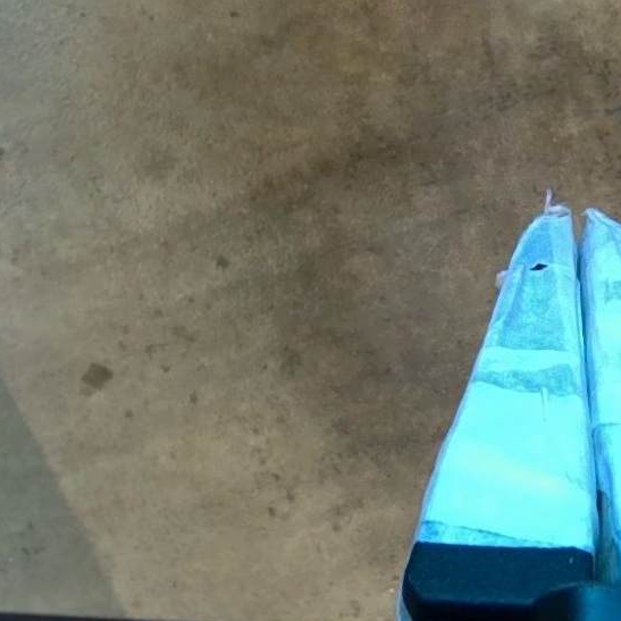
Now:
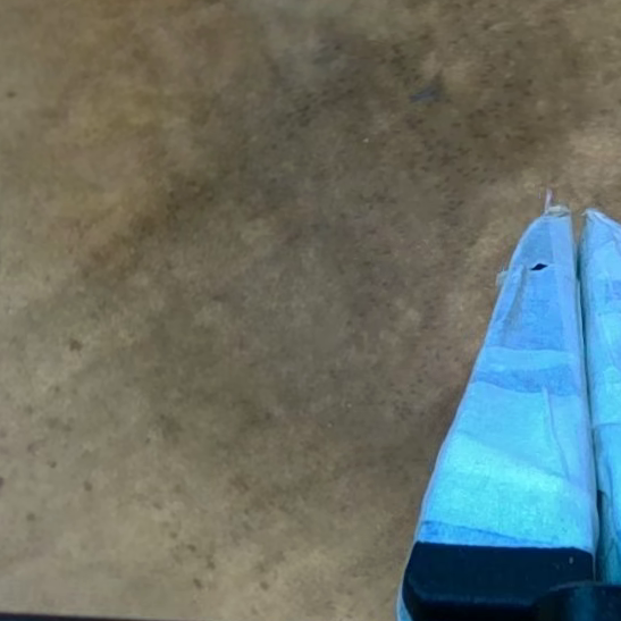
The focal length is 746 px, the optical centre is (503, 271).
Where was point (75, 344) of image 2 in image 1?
[222, 261]
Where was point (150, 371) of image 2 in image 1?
[287, 303]
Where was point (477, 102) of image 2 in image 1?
out of view
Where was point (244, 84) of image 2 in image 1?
[457, 60]
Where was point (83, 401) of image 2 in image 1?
[214, 316]
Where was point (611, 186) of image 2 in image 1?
out of view
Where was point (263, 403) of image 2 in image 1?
[386, 357]
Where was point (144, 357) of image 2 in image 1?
[286, 288]
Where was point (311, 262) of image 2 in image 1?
[470, 238]
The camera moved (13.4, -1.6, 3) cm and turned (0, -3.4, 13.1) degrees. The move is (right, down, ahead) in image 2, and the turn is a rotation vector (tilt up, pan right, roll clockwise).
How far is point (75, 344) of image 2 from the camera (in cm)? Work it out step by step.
Match in image 1: (222, 261)
Lens distortion: small
Without the rotation = (222, 261) rotated by (0, 3.4, -13.1) degrees = (276, 319)
Parallax in x = 276 - 75 = 201 px
Pixels from centre = 276 - 503 = -227 px
Depth = (focal length * move right - pixels from centre * move ahead) / parallax = (746 * 13.4 - (-227) * 3) / 201 = (9996.4 - (-681)) / 201 = 10677.4 / 201 = 53.1 cm
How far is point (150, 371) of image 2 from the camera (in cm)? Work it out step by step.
Match in image 1: (287, 303)
Lens distortion: small
Without the rotation = (287, 303) rotated by (0, 3.4, -13.1) degrees = (346, 345)
Parallax in x = 346 - 150 = 196 px
Pixels from centre = 346 - 503 = -157 px
Depth = (focal length * move right - pixels from centre * move ahead) / parallax = (746 * 13.4 - (-157) * 3) / 196 = (9996.4 - (-471)) / 196 = 10467.4 / 196 = 53.4 cm
